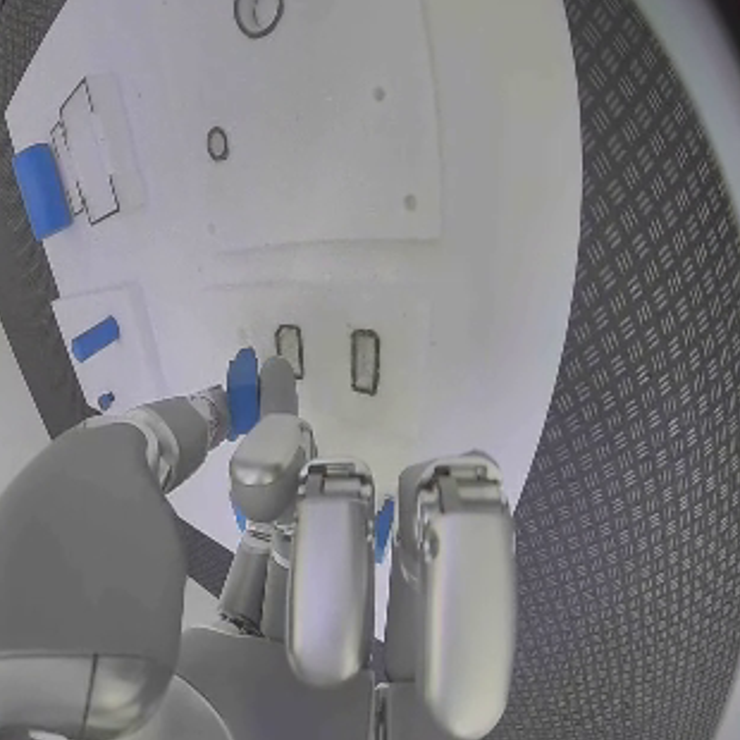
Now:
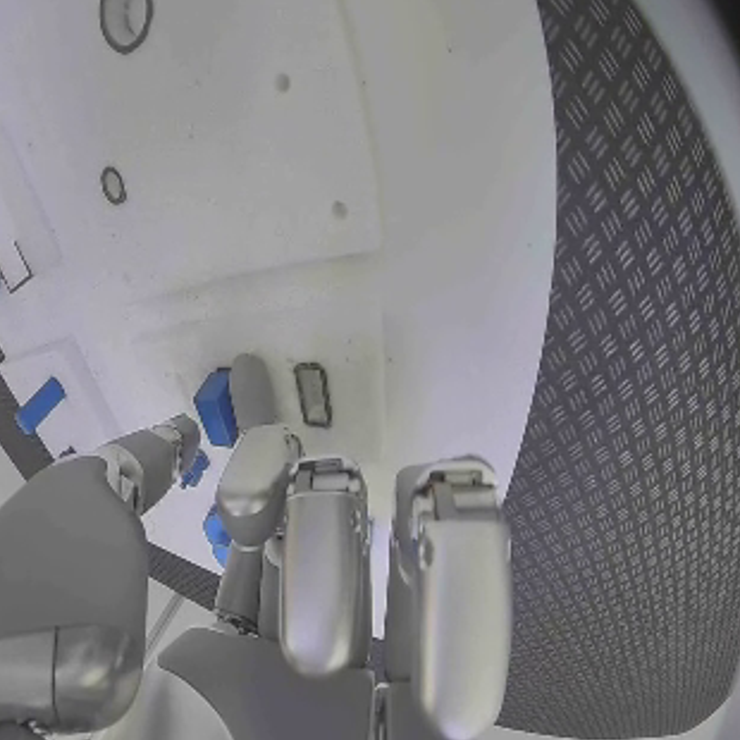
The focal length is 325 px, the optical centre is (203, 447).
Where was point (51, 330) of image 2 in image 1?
[118, 272]
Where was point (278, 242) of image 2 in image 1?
[355, 219]
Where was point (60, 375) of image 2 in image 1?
[119, 316]
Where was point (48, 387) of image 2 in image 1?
[104, 326]
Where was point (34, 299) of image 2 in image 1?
[109, 238]
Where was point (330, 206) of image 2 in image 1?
[403, 197]
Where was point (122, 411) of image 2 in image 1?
[171, 364]
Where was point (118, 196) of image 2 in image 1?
[219, 154]
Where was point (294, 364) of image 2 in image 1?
[353, 329]
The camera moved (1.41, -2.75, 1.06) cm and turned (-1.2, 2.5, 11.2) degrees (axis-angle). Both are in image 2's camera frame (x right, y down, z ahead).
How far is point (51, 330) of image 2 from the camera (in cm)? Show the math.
Same point in image 1: (118, 272)
Lens distortion: too large to triangulate
Depth by eye ≈ 20.4 cm
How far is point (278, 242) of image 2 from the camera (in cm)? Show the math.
Same point in image 1: (355, 219)
Lens distortion: too large to triangulate
Depth by eye ≈ 8.8 cm
